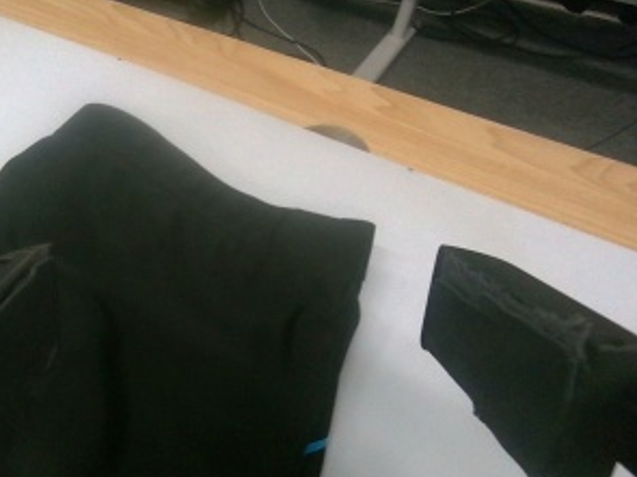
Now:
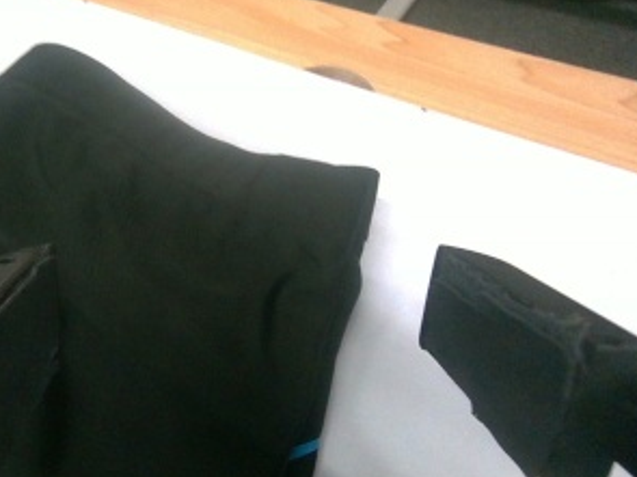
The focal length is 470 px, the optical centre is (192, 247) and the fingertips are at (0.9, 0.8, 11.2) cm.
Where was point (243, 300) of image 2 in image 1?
[266, 326]
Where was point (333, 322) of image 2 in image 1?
[338, 345]
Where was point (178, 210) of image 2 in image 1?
[213, 250]
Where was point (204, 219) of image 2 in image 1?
[234, 258]
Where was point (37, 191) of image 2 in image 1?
[95, 230]
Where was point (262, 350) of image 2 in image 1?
[281, 366]
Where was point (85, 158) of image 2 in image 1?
[135, 204]
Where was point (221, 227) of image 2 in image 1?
[248, 266]
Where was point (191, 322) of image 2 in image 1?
[223, 343]
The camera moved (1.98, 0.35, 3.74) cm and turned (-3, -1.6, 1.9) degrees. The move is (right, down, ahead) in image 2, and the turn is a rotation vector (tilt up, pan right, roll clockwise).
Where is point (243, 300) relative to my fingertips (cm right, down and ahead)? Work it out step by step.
Same point in image 1: (266, 326)
Lens distortion: small
With the camera's turn undone = (266, 326) rotated by (3, 1.6, -1.9) degrees = (281, 299)
Shift in x = 281 - 243 = 38 px
Pixels from centre = 281 - 192 = 89 px
Depth = (focal length * move right - pixels from centre * move ahead) / shift = (470 * 1.98 - 89 * 3.74) / 38 = (930.6 - 332.86) / 38 = 597.74 / 38 = 15.7 cm
Right of the camera = (x - centre x) * depth / focal length = (243 - 192) * 15.7 / 470 = 1.7 cm
Down from the camera = (y - centre y) * depth / focal length = (300 - 247) * 15.7 / 470 = 1.8 cm
Offset = (right, down, depth) - fingertips = (1.7, 1.8, 15.7) - (0.9, 0.8, 11.2) = (0.8, 1.0, 4.5) cm
Between the fingers? no
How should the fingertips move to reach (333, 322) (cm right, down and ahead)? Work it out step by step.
Same point in image 1: (338, 345)
Lens distortion: small
With the camera's turn undone = (338, 345) rotated by (3, 1.6, -1.9) degrees = (354, 315)
Shift in x = 354 - 333 = 21 px
Pixels from centre = 354 - 192 = 162 px
Depth = (focal length * move right - pixels from centre * move ahead) / shift = (470 * 1.98 - 162 * 3.74) / 21 = (930.6 - 605.88) / 21 = 324.72 / 21 = 15.5 cm
Right of the camera = (x - centre x) * depth / focal length = (333 - 192) * 15.5 / 470 = 4.7 cm
Down from the camera = (y - centre y) * depth / focal length = (322 - 247) * 15.5 / 470 = 2.5 cm
Offset = (right, down, depth) - fingertips = (4.7, 2.5, 15.5) - (0.9, 0.8, 11.2) = (3.8, 1.7, 4.3) cm
Between the fingers? no
